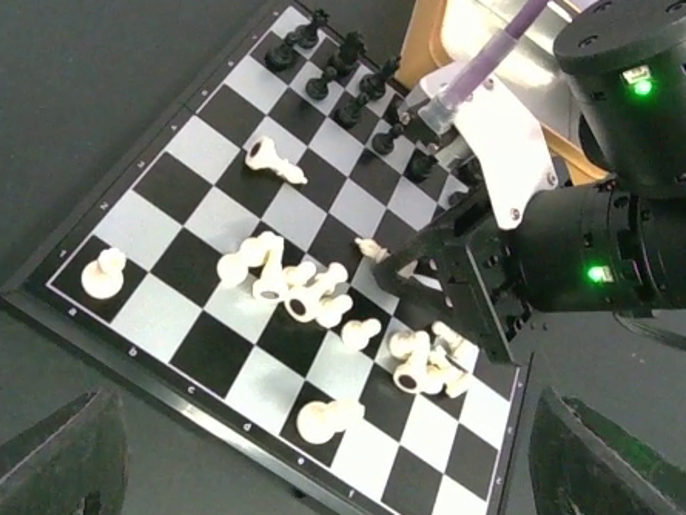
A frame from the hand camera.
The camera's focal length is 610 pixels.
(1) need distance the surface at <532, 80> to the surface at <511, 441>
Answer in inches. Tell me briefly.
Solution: ~13.5 inches
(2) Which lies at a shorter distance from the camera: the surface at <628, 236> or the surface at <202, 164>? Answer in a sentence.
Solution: The surface at <628, 236> sits closer.
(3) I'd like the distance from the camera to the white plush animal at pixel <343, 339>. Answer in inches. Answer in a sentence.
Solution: I can't spot any white plush animal.
